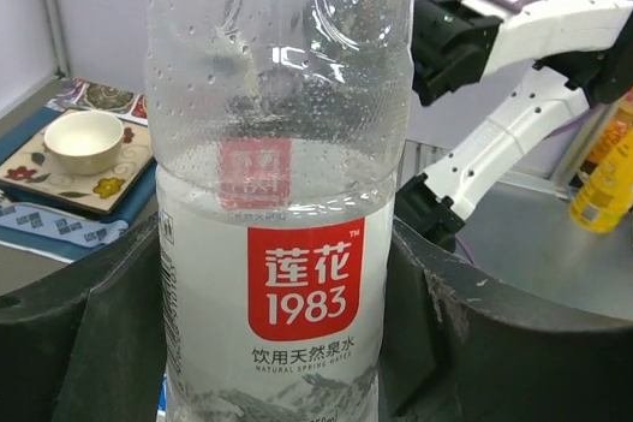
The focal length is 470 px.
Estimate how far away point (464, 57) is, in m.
0.37
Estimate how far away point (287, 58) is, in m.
0.08
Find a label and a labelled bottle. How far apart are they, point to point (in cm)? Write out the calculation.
Label: pixel (275, 309), depth ~ 8.8 cm
Labelled bottle: pixel (280, 64), depth ~ 8.0 cm
Offset across the image ~ 4.5 cm
Depth offset = 8.8 - 8.0 = 0.8 cm
Distance = sqrt(offset across the image**2 + depth offset**2) = sqrt(4.5**2 + 0.8**2) = 4.6 cm
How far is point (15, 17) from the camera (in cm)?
87.5
